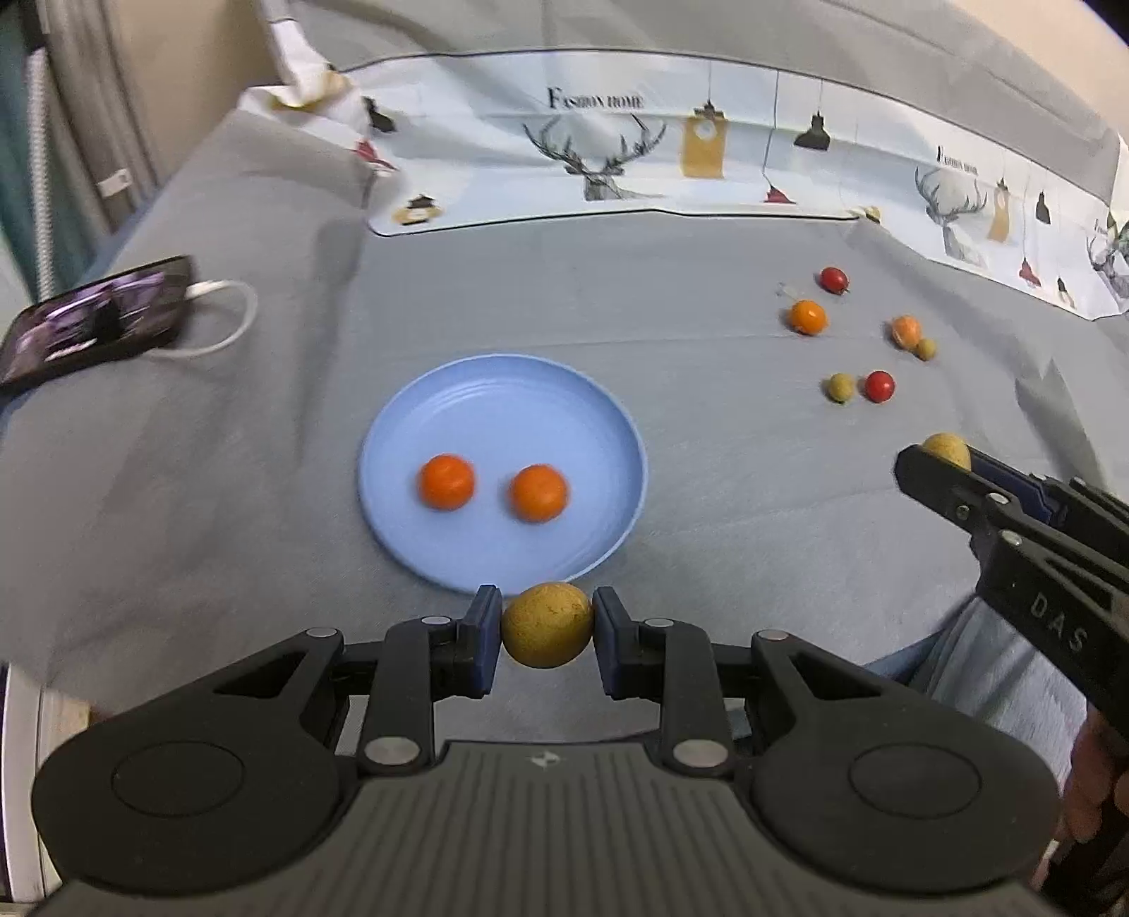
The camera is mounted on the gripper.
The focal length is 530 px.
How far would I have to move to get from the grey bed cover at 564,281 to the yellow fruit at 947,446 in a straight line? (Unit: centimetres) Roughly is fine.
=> 42 centimetres
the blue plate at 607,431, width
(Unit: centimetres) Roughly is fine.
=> 20 centimetres
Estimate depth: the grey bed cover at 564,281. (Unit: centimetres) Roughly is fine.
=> 51 centimetres
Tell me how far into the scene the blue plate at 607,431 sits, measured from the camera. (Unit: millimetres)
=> 391 millimetres
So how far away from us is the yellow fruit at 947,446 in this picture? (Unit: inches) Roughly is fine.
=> 6 inches
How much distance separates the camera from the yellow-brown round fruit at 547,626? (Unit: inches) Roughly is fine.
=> 5 inches
